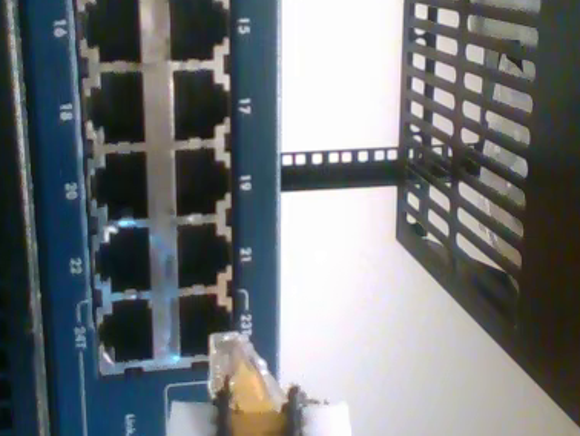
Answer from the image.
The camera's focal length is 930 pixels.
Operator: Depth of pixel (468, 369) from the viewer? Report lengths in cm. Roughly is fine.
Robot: About 308 centimeters.
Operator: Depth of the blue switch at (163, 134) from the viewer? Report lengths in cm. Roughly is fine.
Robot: About 16 centimeters.
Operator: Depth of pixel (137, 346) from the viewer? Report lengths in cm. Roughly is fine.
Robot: About 18 centimeters.
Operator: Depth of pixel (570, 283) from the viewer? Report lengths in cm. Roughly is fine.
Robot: About 38 centimeters.
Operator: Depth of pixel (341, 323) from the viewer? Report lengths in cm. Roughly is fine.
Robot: About 294 centimeters.
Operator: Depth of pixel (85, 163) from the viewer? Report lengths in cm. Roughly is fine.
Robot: About 16 centimeters.
